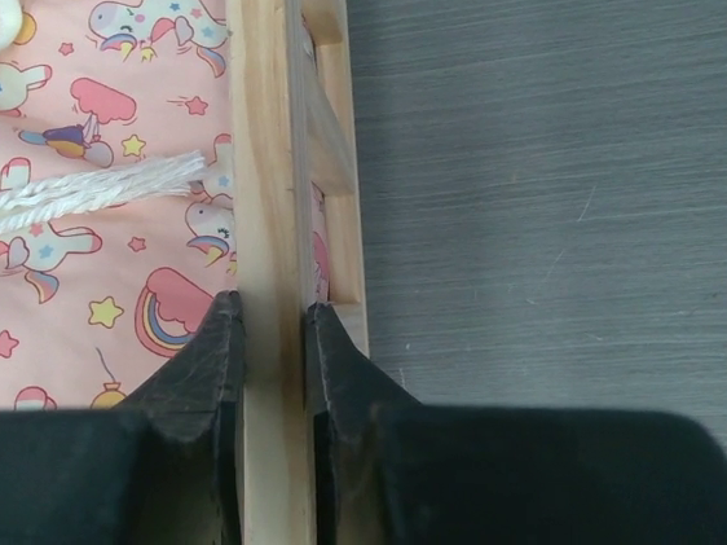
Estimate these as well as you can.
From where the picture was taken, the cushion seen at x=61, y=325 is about 7.5 inches away.
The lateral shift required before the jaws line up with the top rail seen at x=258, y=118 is 0.2 inches to the left.
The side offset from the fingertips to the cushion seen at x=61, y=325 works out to 3.0 inches to the left.
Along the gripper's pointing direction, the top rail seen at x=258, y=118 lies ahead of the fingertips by 1.3 inches.
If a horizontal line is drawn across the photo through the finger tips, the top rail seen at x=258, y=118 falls above it.
